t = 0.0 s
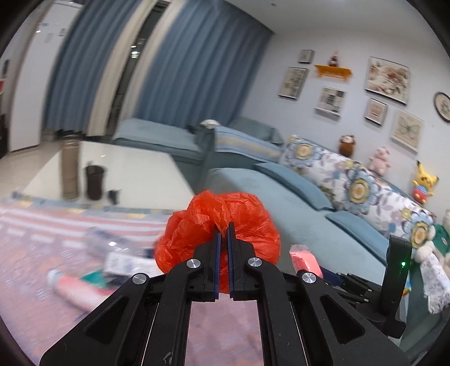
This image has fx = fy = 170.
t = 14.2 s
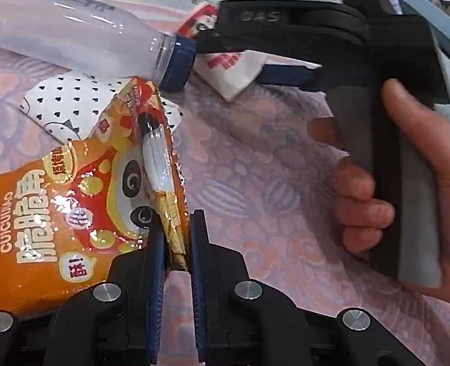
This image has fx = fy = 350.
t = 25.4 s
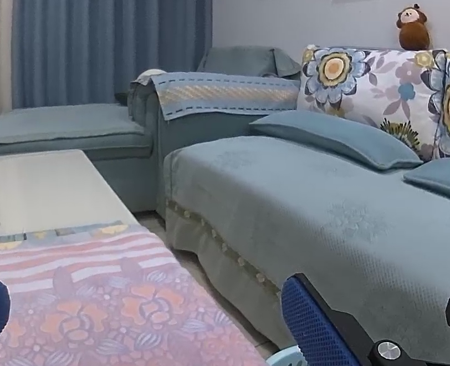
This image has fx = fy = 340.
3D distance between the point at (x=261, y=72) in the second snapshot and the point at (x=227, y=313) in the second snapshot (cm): 25.8
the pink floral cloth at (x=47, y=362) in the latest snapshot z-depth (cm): 27.5
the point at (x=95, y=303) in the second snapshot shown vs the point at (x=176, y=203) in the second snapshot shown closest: point at (x=95, y=303) in the second snapshot shown
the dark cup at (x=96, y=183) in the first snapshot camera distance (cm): 40.9
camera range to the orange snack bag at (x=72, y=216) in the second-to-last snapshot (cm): 11.7
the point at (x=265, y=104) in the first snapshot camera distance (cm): 208.7
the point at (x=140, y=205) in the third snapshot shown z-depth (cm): 146.2
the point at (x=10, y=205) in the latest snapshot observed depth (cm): 63.3
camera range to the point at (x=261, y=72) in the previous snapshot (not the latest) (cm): 29.8
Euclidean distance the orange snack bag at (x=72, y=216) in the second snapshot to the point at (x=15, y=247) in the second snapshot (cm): 2.4
